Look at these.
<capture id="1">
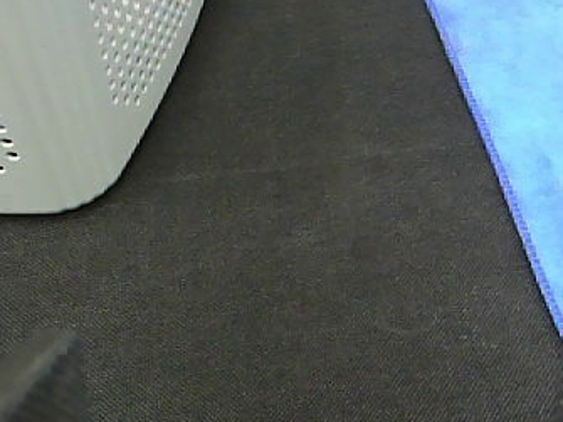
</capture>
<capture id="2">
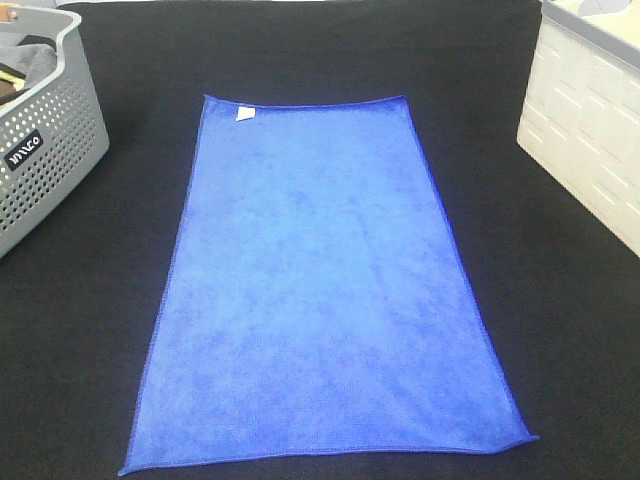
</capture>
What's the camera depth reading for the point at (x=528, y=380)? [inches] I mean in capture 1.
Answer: approximately 15.2 in
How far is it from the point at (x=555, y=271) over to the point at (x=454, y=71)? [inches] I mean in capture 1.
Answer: approximately 6.1 in
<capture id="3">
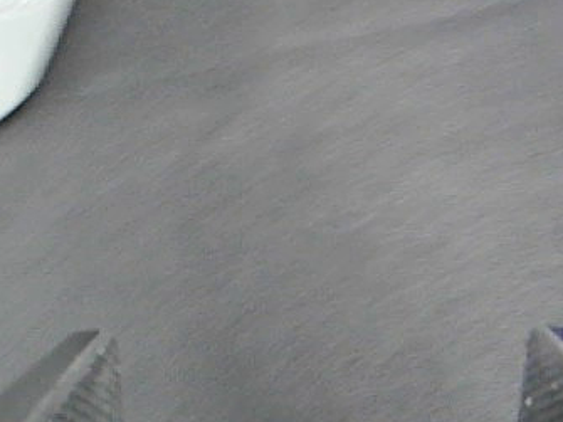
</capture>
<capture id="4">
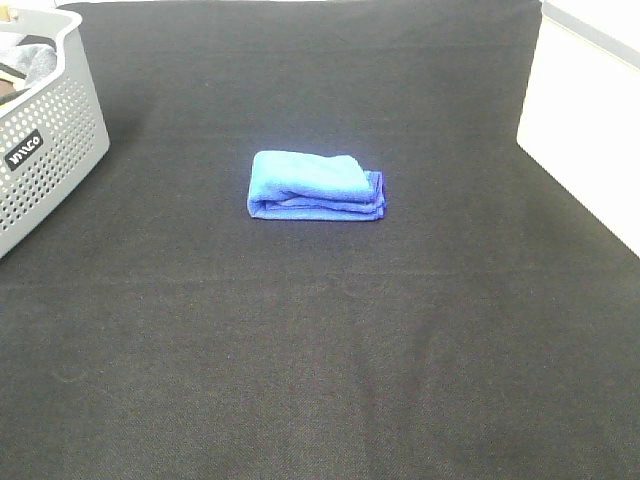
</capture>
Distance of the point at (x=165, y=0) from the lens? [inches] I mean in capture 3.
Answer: approximately 18.5 in
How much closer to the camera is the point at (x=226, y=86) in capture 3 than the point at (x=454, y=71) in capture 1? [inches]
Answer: 3.0 in
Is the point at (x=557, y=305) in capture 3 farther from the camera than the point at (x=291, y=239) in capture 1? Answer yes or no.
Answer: no
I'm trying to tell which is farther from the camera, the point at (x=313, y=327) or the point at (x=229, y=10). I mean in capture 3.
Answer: the point at (x=229, y=10)
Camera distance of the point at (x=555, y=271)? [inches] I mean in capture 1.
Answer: approximately 16.6 in
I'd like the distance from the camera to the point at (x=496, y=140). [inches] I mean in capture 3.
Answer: approximately 16.5 in
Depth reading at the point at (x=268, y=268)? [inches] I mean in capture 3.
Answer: approximately 15.3 in
